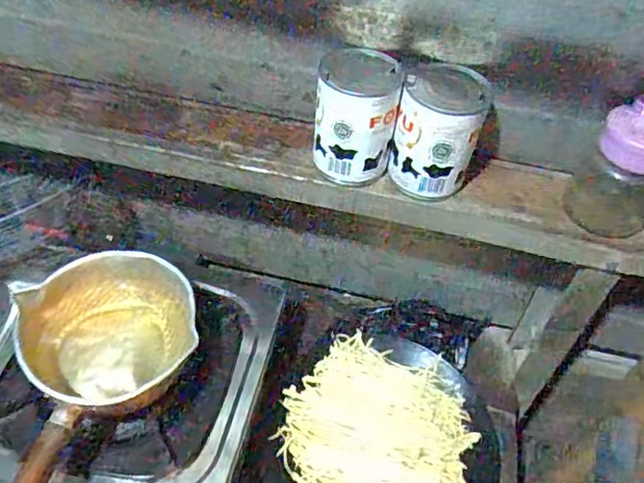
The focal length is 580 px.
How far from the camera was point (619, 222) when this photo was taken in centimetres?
55.0

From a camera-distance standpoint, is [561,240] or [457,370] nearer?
[561,240]

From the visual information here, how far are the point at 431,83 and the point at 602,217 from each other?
21.5cm

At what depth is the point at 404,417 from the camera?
0.676 metres

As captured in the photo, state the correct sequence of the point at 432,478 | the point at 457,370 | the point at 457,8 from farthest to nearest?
the point at 457,370 → the point at 432,478 → the point at 457,8

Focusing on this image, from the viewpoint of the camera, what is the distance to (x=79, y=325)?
0.593 m

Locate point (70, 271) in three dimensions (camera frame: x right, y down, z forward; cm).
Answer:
(-24.9, 2.9, 57.8)

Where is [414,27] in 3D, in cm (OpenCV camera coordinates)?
(7.9, -18.2, 49.9)

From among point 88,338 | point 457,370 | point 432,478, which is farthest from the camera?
point 457,370

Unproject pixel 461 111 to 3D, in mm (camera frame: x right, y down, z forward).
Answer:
(115, -107, 484)

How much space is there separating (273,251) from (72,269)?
0.258 m

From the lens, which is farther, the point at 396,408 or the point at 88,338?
the point at 396,408

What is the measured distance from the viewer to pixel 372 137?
1.692 ft

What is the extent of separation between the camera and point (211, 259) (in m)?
0.764

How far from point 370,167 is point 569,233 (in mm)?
211

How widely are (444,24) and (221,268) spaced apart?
432 mm

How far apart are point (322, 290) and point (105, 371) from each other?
11.86 inches

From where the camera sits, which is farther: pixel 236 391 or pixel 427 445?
pixel 427 445

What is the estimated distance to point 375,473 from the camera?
2.107 ft

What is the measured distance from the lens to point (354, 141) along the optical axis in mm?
515

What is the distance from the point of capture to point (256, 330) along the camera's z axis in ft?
2.091

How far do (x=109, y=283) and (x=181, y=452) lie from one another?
187mm

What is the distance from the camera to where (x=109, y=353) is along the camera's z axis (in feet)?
1.862
